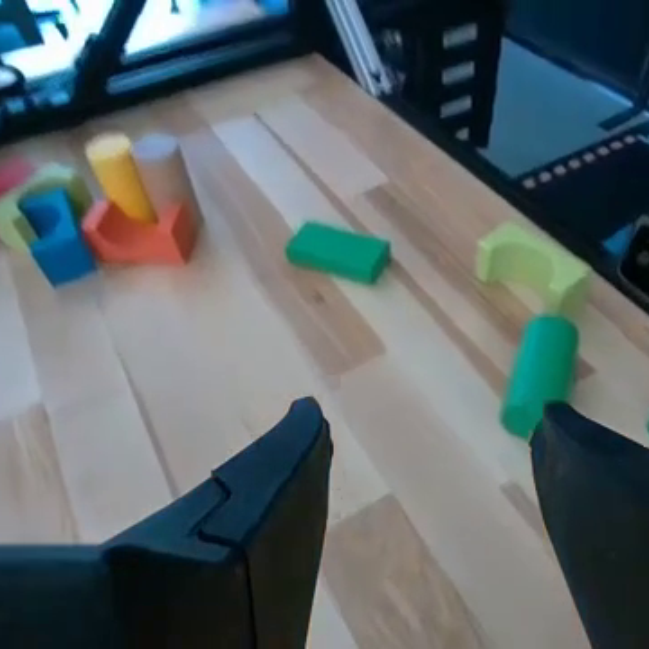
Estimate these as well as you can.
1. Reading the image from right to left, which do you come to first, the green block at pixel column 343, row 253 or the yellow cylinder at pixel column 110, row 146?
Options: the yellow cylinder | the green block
the green block
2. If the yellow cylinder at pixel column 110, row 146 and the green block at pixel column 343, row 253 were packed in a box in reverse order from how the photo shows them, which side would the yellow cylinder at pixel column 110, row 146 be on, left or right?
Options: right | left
right
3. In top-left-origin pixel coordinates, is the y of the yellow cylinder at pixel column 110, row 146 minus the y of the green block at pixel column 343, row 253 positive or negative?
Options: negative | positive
negative
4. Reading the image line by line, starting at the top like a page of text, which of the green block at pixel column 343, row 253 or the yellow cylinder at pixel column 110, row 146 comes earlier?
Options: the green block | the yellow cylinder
the yellow cylinder
